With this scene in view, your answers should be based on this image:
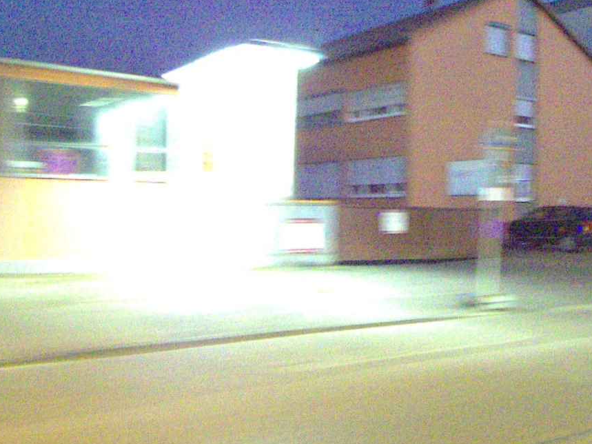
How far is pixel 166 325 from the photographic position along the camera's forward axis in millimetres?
8851

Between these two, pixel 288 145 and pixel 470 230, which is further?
pixel 470 230

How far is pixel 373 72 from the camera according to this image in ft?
91.8

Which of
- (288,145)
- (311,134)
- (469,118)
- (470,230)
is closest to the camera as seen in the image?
(288,145)

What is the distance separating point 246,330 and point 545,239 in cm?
2044

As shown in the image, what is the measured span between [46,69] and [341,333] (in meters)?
8.55

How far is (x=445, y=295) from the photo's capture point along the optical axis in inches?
519

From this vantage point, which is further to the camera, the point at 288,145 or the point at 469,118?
the point at 469,118

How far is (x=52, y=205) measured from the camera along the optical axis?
14268 mm

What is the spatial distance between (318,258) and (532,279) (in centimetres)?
540

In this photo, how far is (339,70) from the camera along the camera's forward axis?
29606 millimetres

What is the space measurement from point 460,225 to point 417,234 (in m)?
1.99

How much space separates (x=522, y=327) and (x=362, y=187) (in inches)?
778

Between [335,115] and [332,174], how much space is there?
15.6 ft

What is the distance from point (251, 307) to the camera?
10536 millimetres

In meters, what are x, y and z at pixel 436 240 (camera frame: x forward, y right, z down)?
(21.26, 4.23, 0.54)

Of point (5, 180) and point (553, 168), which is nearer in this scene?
point (5, 180)

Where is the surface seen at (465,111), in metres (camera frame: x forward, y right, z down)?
(28.03, 6.72, -4.29)

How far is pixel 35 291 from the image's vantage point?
11.6m

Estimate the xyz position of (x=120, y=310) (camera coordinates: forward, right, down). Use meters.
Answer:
(9.74, -2.57, 1.25)

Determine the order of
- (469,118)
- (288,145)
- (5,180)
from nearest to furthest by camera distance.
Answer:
(288,145) < (5,180) < (469,118)

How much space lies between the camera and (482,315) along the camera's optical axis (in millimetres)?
11008

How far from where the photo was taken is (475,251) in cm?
2233
